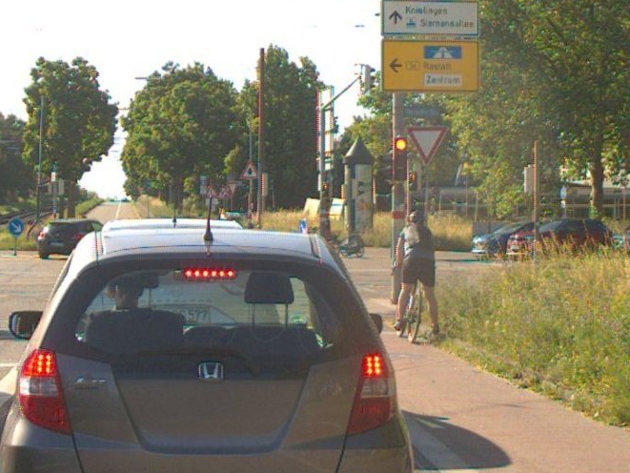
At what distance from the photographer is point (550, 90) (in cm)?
7586

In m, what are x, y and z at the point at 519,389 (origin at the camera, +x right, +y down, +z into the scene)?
(2.00, 1.43, 15.25)

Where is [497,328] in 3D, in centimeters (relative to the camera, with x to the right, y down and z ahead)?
(211, 102, 1804)

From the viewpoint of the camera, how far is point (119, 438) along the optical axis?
582 centimetres

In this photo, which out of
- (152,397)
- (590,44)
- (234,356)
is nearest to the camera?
(152,397)

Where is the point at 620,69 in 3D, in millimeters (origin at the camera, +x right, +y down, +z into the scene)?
(14842, -7758, 75808)

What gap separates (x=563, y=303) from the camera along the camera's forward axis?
1845cm

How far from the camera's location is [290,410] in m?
5.69

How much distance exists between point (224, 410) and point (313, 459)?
0.39 meters

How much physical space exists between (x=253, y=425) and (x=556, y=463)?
5029 millimetres

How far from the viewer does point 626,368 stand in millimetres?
13273

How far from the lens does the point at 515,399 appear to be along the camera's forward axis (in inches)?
566

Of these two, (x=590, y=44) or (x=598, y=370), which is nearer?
(x=598, y=370)

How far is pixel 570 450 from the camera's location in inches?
438

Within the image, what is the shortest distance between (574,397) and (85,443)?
9277mm

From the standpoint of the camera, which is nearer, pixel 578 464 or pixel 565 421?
pixel 578 464

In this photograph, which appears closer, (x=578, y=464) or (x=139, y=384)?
(x=139, y=384)

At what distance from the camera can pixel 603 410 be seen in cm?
1346

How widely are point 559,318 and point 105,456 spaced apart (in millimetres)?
12556

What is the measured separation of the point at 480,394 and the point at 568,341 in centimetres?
140

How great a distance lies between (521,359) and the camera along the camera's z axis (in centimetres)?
1693

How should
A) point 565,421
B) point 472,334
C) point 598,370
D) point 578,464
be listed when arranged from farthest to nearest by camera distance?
1. point 472,334
2. point 598,370
3. point 565,421
4. point 578,464

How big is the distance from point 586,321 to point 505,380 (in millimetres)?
1042
